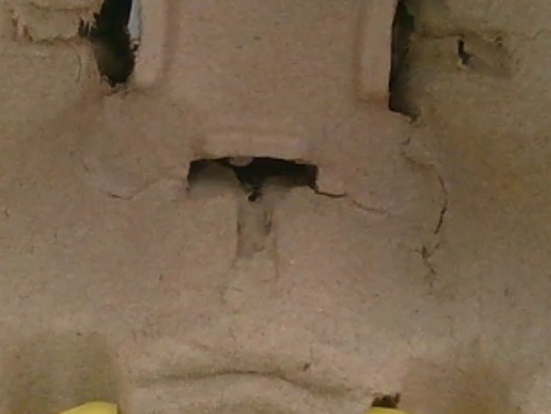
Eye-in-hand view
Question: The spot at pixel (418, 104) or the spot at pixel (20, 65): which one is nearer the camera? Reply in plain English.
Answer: The spot at pixel (20, 65) is closer to the camera.

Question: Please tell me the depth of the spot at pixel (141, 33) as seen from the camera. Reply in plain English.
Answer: Somewhere near 11.0 cm.

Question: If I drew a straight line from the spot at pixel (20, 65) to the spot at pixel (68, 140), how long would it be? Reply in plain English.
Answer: About 1.5 cm, straight-line.

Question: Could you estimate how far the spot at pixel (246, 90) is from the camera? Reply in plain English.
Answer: Around 11.5 cm.

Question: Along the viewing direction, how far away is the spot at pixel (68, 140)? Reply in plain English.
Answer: Around 10.1 cm.

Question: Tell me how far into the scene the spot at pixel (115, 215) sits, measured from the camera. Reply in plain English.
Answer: The spot at pixel (115, 215) sits about 10.2 cm away.

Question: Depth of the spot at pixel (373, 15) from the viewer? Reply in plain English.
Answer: Estimated at 11.2 cm.

